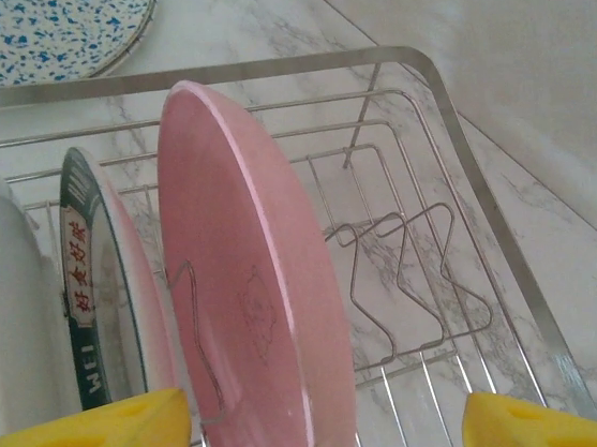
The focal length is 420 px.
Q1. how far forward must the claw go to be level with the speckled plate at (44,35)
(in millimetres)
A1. Approximately 285 mm

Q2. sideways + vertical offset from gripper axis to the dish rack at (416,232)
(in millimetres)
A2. 73 mm right; 62 mm down

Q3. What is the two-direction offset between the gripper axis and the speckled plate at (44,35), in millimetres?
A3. 217 mm left; 87 mm up

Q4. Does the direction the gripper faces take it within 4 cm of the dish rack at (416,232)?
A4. No

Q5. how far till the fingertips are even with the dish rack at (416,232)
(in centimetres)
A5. Approximately 25.7 cm

